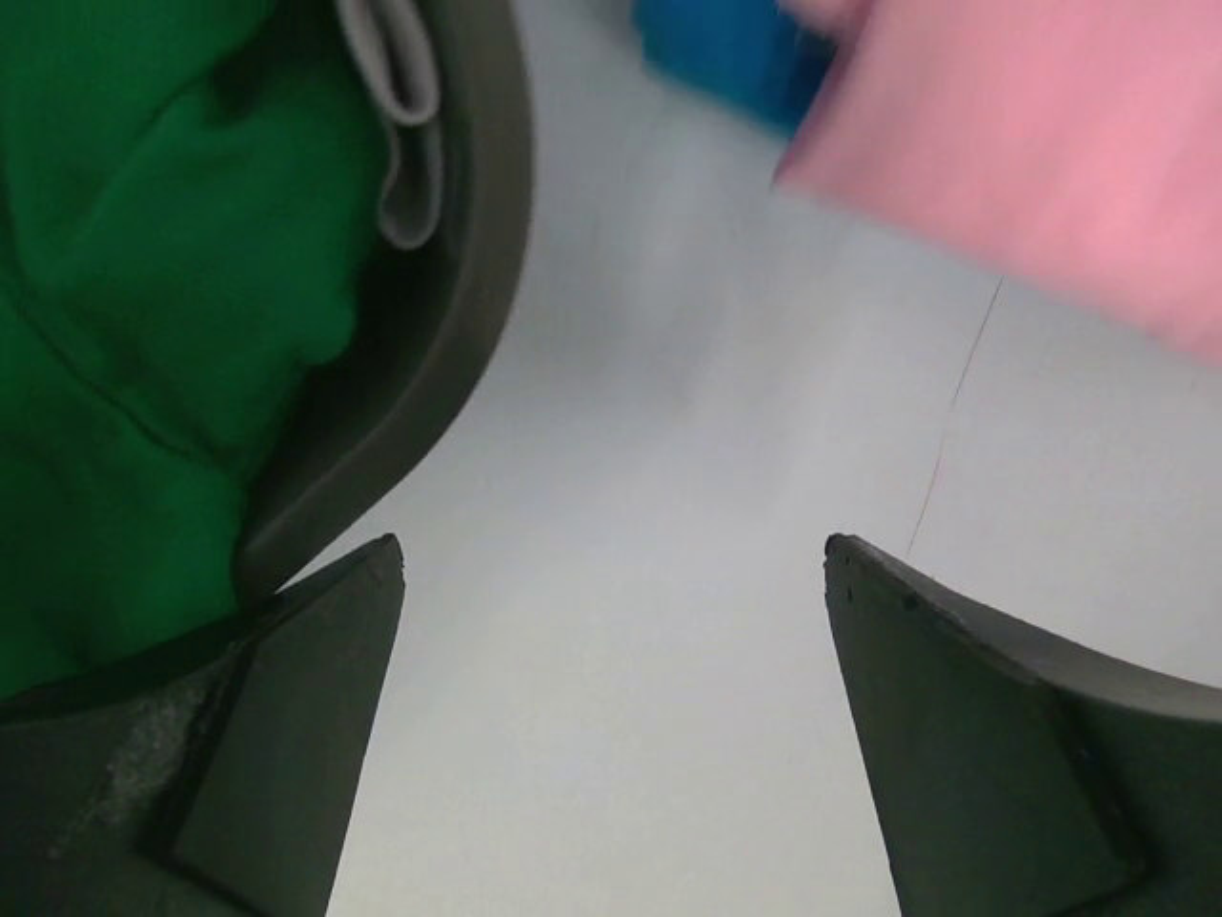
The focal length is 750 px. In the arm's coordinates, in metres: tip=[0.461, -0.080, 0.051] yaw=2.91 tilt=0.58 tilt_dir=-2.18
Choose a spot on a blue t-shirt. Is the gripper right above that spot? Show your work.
Blue t-shirt: at (726, 46)
Going straight down, the gripper lands at: (572, 481)
Error right in the image ≈ 0.024 m
Error up in the image ≈ 0.089 m
Image right, in the arm's axes = (cos(yaw), sin(yaw)) = (cos(2.91), sin(2.91)) = (-0.973, 0.230)
Image up, in the arm's axes = (-sin(yaw), cos(yaw)) = (-0.230, -0.973)
Move = error right × image right + error up × image up = 0.024 × (-0.973, 0.230) + 0.089 × (-0.230, -0.973) = (-0.044, -0.081) m
Goal = tip + move = (0.461, -0.080) + (-0.044, -0.081) = (0.417, -0.161) m
Distance to move = √((-0.044)² + (-0.081)²) = 0.092 m
Lined up (within 0.02 m)? 0.092 ≥ 0.02, so no
